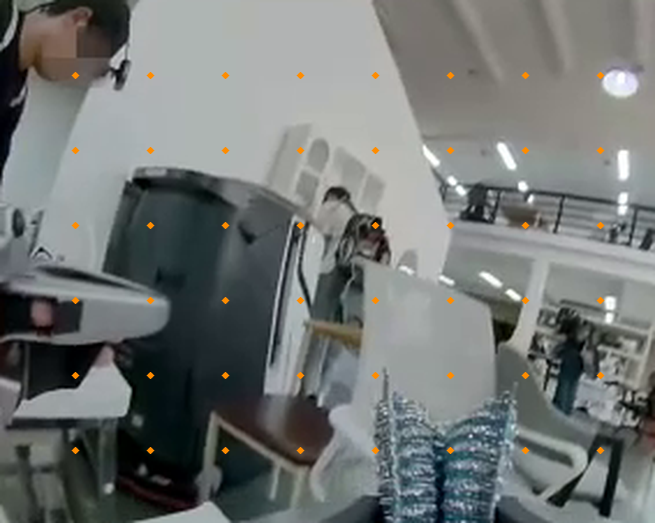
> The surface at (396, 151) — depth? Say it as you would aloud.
Three thousand two hundred ninety millimetres
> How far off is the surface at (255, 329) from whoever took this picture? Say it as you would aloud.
One thousand one hundred eighty-seven millimetres
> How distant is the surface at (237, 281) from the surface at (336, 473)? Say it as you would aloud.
Six hundred fifty millimetres
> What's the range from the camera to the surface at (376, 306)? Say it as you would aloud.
Seven hundred twenty-three millimetres
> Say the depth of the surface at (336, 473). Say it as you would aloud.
Six hundred eighty-six millimetres
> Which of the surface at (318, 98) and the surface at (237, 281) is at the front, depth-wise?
The surface at (237, 281)
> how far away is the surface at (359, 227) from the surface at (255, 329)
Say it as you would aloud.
Nine hundred forty-seven millimetres
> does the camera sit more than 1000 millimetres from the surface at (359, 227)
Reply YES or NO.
YES
